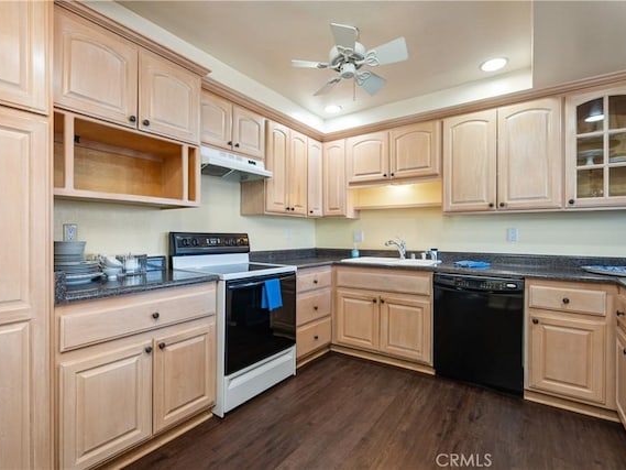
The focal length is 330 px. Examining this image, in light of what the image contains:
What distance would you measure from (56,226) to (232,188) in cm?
142

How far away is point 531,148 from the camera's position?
2.63m

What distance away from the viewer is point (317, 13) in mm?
2087

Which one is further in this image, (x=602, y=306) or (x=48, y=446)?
(x=602, y=306)

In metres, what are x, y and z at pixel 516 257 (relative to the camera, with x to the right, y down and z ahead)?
(1.78, 0.19, 2.93)

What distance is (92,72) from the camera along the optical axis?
5.37 feet

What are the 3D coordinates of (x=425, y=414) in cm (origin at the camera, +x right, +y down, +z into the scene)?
(73, 117, 215)

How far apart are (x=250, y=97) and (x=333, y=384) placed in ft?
7.98

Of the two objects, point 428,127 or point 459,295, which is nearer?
point 459,295

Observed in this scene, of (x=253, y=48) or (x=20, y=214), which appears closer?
(x=20, y=214)

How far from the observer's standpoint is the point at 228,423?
2.00m

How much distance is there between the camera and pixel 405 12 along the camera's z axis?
6.87 ft

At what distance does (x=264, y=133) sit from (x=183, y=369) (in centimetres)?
202

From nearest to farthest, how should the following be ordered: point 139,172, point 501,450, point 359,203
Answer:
point 501,450 → point 139,172 → point 359,203

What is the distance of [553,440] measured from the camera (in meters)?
1.91

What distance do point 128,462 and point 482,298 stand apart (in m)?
2.45

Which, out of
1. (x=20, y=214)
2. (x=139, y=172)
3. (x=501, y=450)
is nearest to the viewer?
(x=20, y=214)

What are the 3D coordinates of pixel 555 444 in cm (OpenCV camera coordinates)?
(135, 117, 188)

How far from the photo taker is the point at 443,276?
8.65 feet

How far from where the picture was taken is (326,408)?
2.20m

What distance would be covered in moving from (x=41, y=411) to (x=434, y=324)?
8.25 feet

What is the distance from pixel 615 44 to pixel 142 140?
9.47 feet

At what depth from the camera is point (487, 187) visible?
2799 mm
